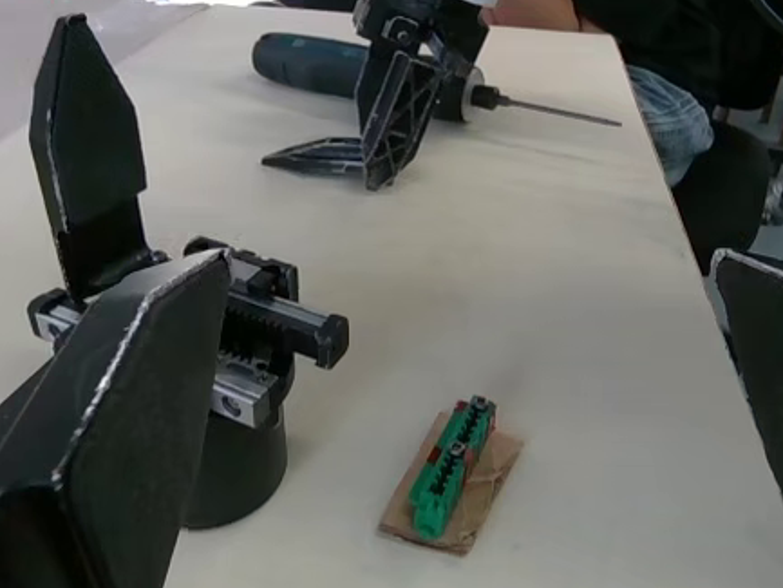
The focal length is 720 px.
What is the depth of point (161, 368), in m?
0.07
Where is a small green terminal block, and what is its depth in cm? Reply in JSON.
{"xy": [438, 489], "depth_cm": 21.0}
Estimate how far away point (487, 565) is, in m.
0.20
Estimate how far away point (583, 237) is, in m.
0.36
